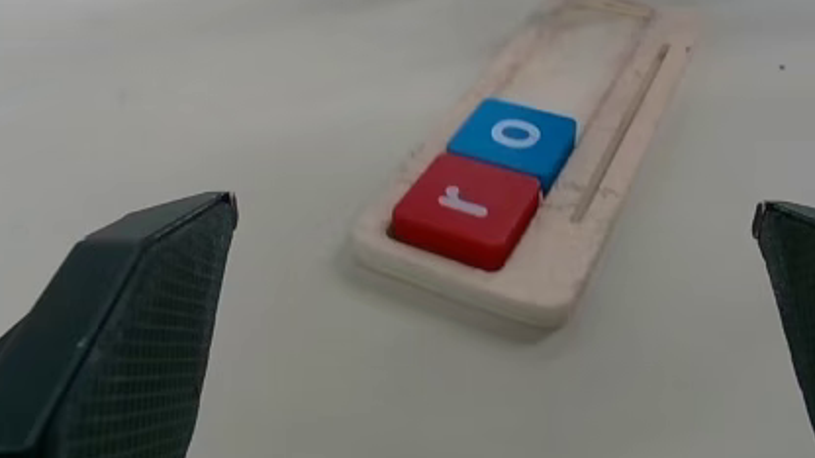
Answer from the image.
[request] Can the hand, opened 10 mm, get around the red block at (467, 212)? (yes/no)
[reply] no
